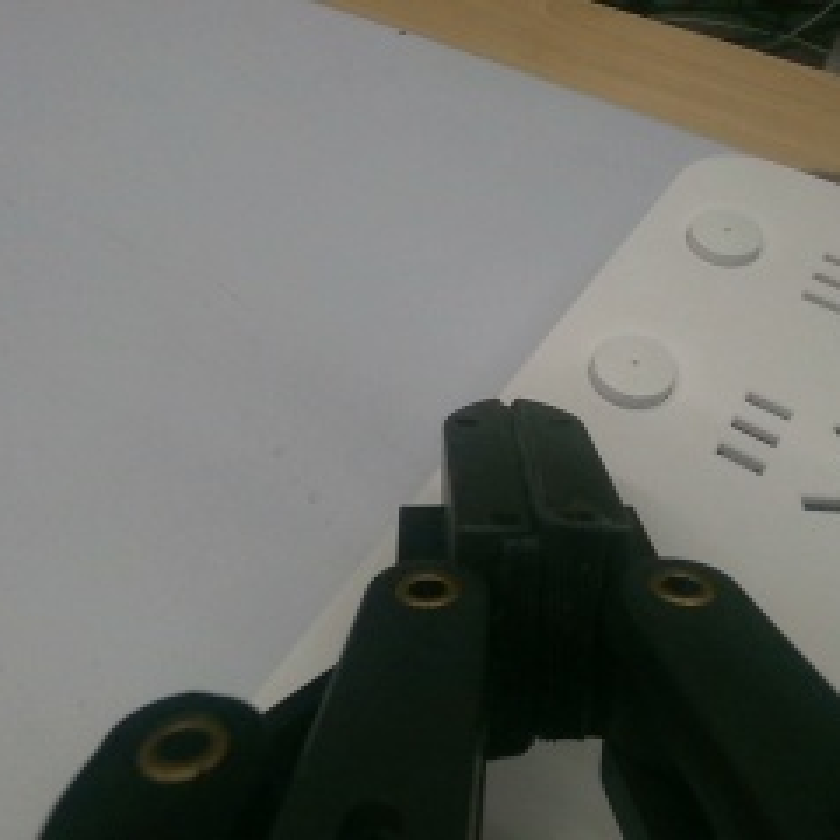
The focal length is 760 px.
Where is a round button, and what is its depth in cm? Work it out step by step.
Position in the image: (631, 369)
Edges: (589, 372), (677, 372)
Size in the image = 677 - 589 = 88 px
Real size ≈ 1.5 cm
Depth = focal length * real size / size in the image = 760 * 1.5 / 88 = 13.0 cm
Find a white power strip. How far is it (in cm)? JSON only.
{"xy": [761, 358], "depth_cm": 13.3}
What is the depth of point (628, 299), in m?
0.14
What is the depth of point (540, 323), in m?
0.18
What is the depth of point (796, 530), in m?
0.11
